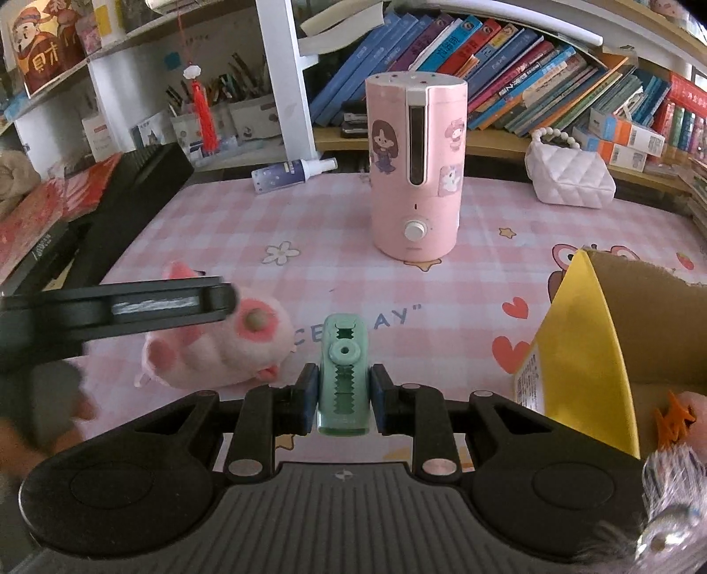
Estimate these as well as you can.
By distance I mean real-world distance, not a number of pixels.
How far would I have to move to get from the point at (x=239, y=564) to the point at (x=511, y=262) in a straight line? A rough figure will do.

I'd say 13in.

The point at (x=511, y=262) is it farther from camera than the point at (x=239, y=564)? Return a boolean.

True

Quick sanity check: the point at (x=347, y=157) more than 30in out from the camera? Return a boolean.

False

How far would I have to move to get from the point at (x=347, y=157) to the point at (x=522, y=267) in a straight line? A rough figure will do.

Best guess: 12in.

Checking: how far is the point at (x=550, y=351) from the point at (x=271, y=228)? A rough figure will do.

Around 12in.

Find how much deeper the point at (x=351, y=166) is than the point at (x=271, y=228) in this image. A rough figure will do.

My estimate is 3in.

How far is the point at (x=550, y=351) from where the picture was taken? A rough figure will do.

Approximately 6in.

